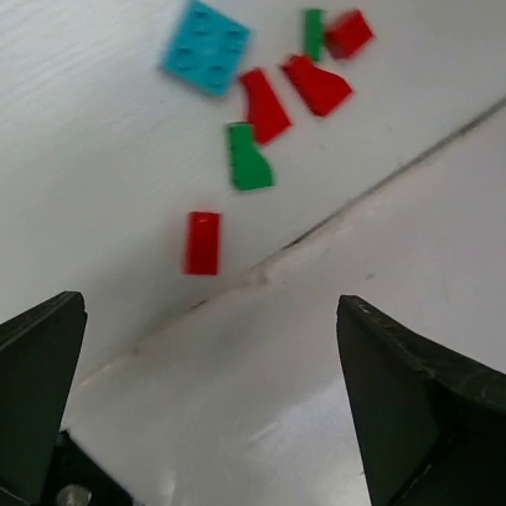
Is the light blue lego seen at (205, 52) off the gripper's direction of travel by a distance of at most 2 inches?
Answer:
yes
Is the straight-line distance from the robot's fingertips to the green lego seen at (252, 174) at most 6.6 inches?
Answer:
yes
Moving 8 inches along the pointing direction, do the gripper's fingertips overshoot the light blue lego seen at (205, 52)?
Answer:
yes
